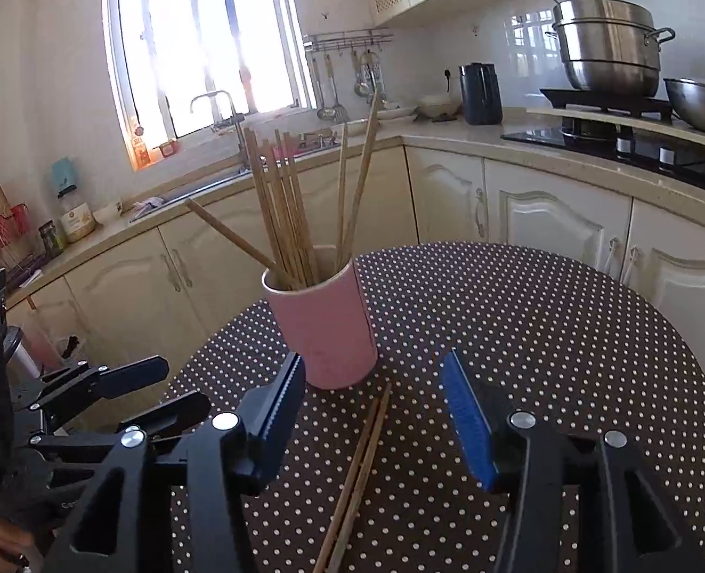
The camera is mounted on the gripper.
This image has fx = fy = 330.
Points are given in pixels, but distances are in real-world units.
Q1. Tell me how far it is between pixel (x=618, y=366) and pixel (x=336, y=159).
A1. 928 millimetres

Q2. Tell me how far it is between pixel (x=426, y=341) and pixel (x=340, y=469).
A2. 148 millimetres

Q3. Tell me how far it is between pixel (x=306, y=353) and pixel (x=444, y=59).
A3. 1657 millimetres

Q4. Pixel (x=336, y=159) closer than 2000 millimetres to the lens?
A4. yes

